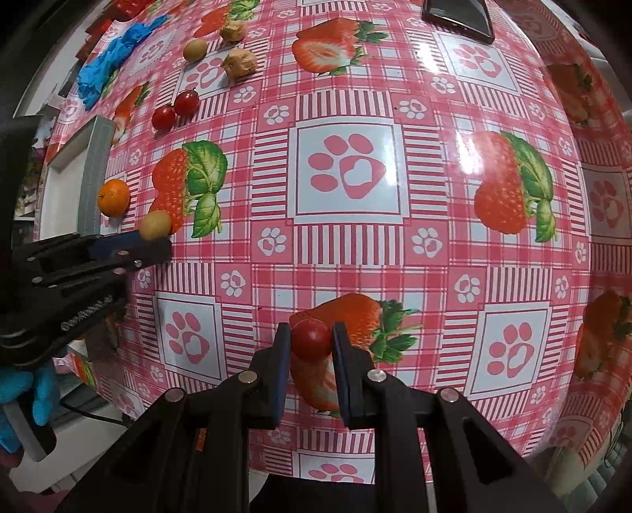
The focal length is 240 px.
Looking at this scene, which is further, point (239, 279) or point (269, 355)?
point (239, 279)

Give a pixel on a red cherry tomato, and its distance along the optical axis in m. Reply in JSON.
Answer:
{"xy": [311, 339], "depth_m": 0.109}

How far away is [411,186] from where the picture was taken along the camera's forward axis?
152mm

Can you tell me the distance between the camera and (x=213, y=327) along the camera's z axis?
0.619 feet

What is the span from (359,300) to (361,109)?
14.4cm

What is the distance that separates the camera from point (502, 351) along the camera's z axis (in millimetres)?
142

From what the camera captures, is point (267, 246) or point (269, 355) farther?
point (267, 246)

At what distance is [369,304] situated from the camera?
16.3cm

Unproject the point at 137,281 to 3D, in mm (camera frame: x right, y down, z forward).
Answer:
(-178, 13, 204)

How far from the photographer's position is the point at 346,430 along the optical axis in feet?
0.556

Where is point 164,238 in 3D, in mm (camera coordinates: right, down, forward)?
(-120, -26, 174)

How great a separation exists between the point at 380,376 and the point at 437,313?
104 mm

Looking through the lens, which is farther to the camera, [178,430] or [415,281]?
[415,281]

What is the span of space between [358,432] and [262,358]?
141mm

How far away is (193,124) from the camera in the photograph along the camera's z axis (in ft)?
0.605

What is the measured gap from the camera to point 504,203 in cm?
13.7

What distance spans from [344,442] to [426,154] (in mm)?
242

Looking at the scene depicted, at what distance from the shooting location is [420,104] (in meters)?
0.145
